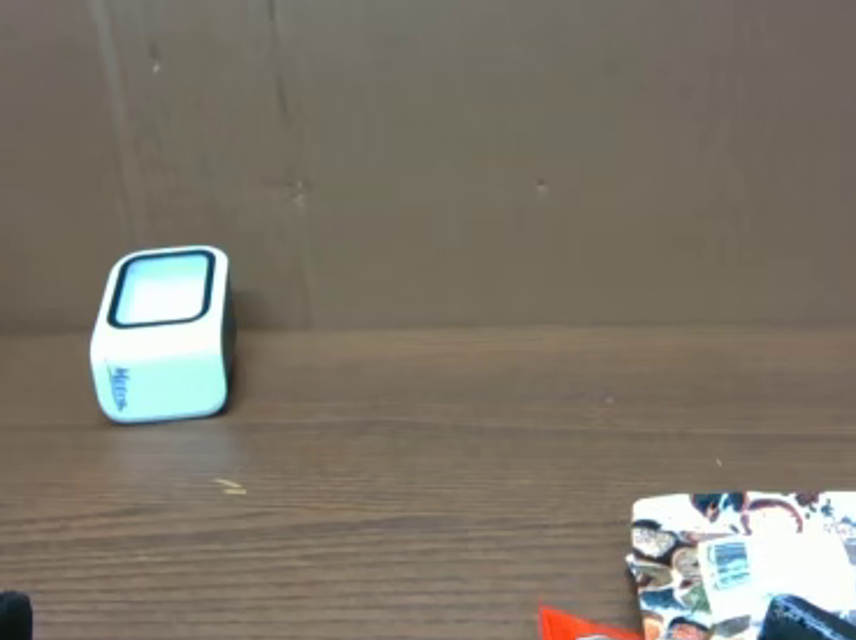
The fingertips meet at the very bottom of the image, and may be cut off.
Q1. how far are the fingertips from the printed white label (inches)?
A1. 8.9 in.

